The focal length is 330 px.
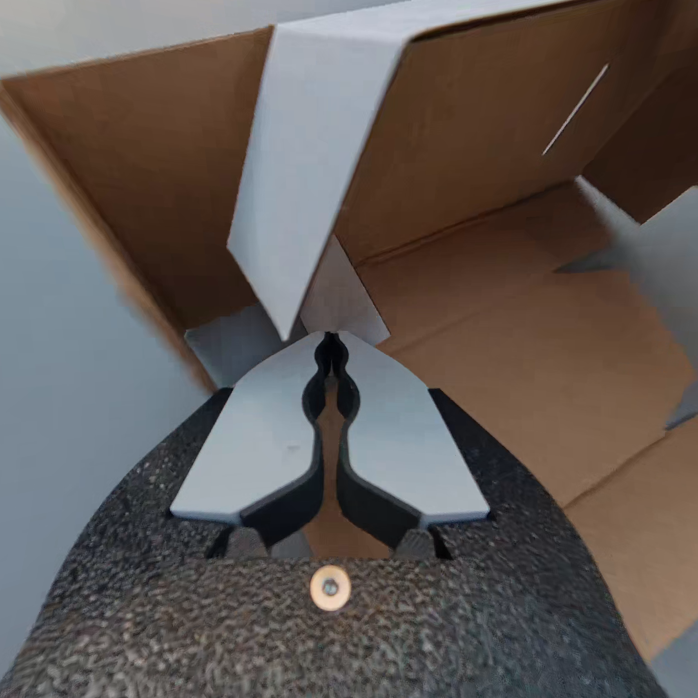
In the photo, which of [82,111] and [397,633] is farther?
[82,111]

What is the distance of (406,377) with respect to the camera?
100 millimetres

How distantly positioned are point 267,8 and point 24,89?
0.230 m

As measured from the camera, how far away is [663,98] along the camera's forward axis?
17.2 cm

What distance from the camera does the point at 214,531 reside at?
5.7 cm

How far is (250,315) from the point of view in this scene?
0.535ft

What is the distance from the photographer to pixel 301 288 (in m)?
0.068

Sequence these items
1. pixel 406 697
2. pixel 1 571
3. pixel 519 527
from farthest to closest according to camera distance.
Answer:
pixel 1 571 → pixel 519 527 → pixel 406 697

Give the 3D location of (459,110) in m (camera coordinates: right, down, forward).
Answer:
(0.037, -0.082, 0.120)

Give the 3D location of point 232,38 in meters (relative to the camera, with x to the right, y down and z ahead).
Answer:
(-0.025, -0.066, 0.072)

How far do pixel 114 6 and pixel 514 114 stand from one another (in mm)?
235

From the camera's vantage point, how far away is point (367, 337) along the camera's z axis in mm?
150

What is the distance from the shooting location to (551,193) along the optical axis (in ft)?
0.727

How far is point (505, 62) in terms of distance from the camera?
0.365ft

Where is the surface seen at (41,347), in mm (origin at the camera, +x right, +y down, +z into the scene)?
(-138, 0, 140)

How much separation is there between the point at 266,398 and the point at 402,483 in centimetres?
4.2

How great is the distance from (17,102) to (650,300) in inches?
11.39

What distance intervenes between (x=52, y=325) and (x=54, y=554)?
0.097 m

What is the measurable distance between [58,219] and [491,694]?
8.82 inches

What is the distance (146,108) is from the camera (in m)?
0.071

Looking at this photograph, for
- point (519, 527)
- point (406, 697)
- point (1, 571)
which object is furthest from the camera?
point (1, 571)

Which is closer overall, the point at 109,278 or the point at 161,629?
the point at 161,629

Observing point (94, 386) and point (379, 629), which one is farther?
point (94, 386)
